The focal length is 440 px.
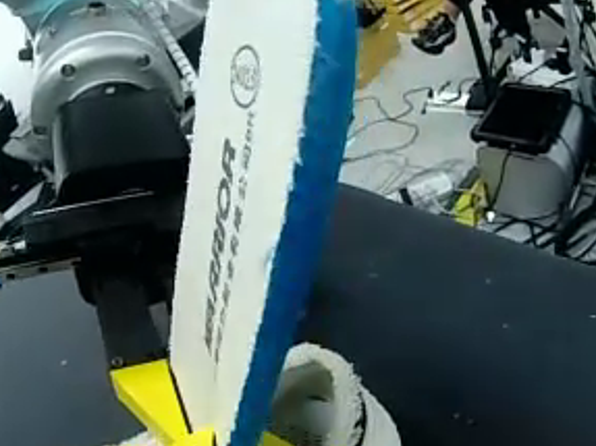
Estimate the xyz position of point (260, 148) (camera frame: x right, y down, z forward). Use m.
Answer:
(-0.006, -0.012, 0.071)

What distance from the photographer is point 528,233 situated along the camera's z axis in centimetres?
98.5

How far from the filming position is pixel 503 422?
158mm

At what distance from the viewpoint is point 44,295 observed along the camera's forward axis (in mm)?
425

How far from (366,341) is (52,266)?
0.155 metres

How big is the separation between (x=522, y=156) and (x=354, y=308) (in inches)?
32.00

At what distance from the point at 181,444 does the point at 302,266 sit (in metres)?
0.060

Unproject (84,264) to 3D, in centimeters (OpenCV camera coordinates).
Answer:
(-8.7, 1.6, 16.3)

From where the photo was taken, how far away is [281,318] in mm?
72

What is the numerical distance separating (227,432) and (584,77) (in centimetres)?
113.1

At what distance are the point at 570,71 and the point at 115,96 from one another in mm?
1131

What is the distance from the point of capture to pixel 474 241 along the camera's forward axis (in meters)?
0.234

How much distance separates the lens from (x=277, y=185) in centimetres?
6.7

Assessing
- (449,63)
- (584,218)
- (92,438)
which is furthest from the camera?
(449,63)

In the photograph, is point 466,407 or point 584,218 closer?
point 466,407

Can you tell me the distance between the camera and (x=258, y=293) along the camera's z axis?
0.239ft

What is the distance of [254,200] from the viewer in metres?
0.073

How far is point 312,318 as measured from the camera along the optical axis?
24.5cm

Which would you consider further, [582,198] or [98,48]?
[582,198]

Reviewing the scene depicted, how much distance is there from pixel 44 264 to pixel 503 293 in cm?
21.3

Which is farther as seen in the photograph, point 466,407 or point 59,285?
point 59,285

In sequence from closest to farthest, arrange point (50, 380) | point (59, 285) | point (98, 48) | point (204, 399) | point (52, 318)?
point (204, 399)
point (98, 48)
point (50, 380)
point (52, 318)
point (59, 285)

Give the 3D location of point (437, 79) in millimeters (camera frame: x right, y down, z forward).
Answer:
(664, -678, 1924)
